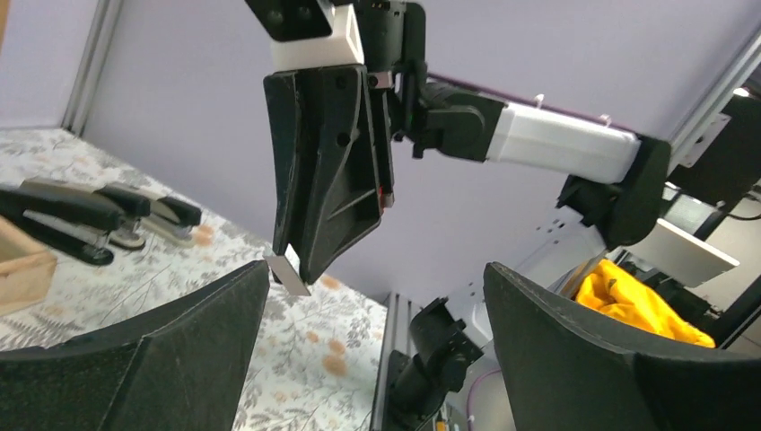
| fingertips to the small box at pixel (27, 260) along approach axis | 4.5 inches |
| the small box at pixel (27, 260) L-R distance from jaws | Left by 12.8 inches |
